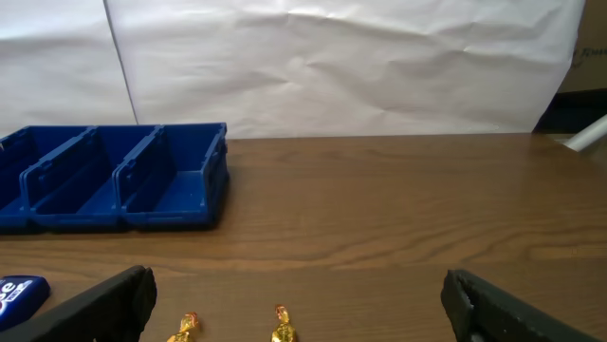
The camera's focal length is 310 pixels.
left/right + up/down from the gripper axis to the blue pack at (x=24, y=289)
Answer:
248 mm to the left / 146 mm down
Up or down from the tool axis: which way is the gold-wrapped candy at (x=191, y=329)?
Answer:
Down
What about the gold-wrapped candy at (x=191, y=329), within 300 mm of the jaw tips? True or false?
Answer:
True
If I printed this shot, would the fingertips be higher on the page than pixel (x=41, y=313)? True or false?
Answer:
True
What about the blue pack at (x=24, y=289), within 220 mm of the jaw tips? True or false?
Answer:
False
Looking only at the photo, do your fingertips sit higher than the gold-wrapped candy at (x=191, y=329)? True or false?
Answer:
True
